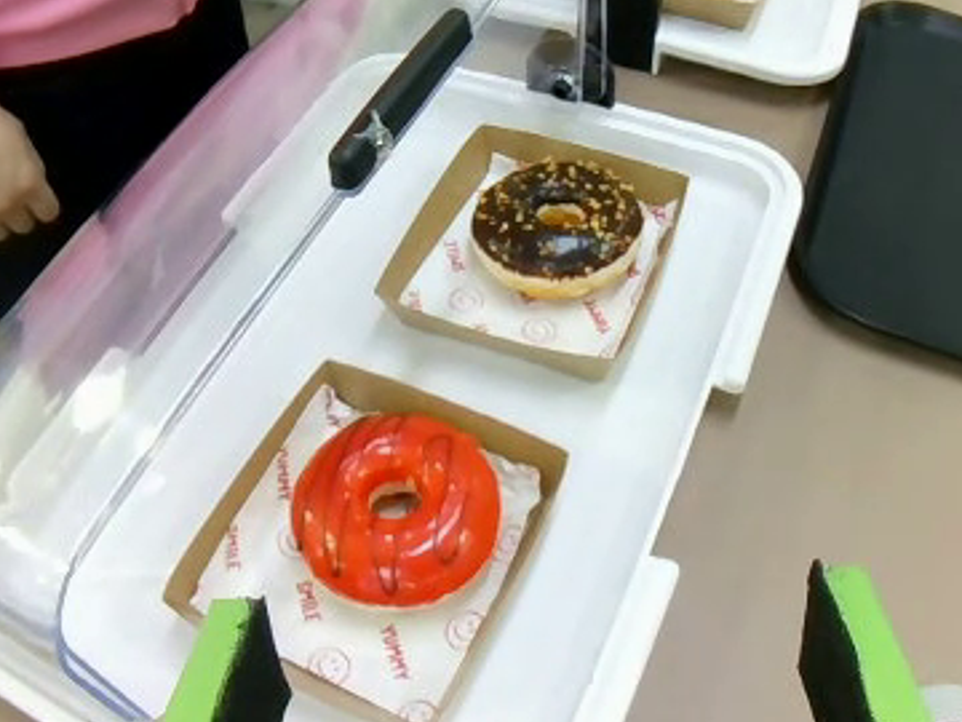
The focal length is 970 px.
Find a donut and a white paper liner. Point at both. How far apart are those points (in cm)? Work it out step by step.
Donut: at (396, 501), depth ≈ 42.6 cm
White paper liner: at (396, 659), depth ≈ 40.3 cm
Offset across the image ≈ 6.6 cm
Depth offset = 42.6 - 40.3 = 2.3 cm
Distance = √(offset across the image² + depth offset²) = √(6.6² + 2.3²) = 7.0 cm
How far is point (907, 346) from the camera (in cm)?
50.0
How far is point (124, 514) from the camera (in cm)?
45.3
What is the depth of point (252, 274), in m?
0.296
